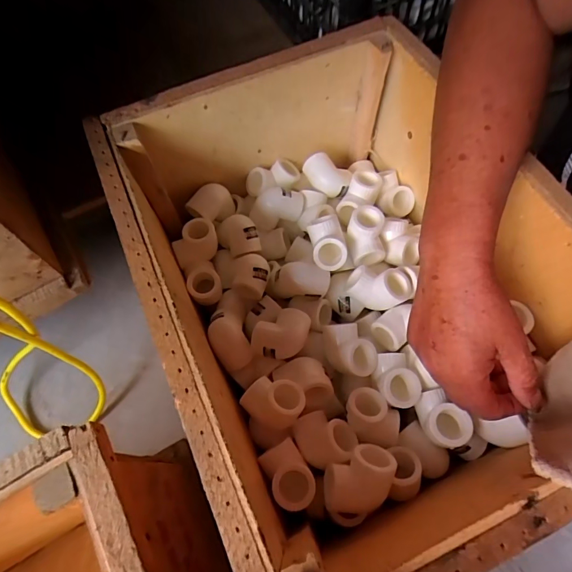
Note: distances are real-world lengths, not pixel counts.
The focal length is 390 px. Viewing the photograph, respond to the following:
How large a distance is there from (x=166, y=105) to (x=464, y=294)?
302 millimetres

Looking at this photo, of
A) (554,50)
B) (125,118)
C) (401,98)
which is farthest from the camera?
(401,98)

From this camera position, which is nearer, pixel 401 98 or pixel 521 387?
pixel 521 387

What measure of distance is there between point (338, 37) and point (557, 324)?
12.83 inches

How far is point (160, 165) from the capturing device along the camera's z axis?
0.397 m

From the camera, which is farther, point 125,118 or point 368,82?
point 368,82

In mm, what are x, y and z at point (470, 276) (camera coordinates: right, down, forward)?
(129, -7, 274)

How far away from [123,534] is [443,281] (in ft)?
0.835

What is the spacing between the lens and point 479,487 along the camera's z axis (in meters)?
0.281

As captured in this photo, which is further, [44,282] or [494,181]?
[44,282]

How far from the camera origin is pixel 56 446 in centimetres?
22.9

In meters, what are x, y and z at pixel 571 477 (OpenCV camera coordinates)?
(0.152, 0.102, 0.208)

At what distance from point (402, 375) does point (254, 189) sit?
0.269 m

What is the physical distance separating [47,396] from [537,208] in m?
0.577

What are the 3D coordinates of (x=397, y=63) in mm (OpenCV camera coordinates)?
(106, -213, 373)

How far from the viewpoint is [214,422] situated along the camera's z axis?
0.758 ft

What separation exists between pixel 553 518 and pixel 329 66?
399mm

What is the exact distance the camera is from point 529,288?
33.9cm

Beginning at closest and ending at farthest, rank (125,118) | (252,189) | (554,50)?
(554,50), (125,118), (252,189)

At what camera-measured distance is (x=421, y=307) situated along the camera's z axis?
0.309 m

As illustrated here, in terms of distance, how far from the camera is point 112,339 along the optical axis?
20.54 inches

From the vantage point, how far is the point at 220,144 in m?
0.417

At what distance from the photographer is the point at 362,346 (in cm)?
36.0
